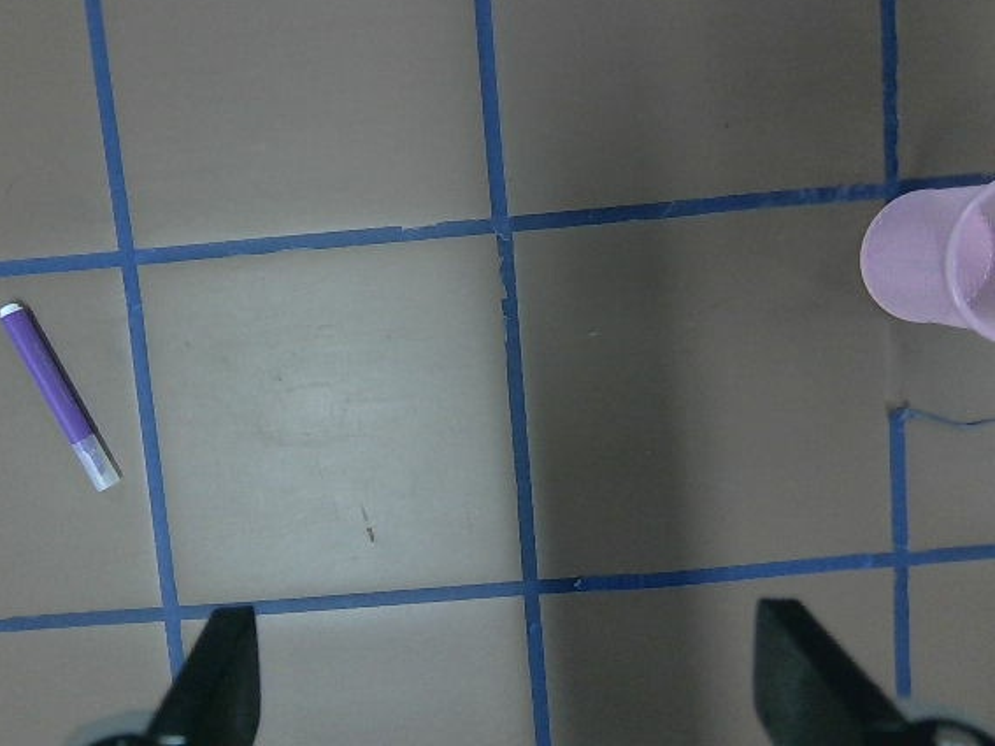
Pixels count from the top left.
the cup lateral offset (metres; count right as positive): +0.244
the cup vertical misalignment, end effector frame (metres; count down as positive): -0.063
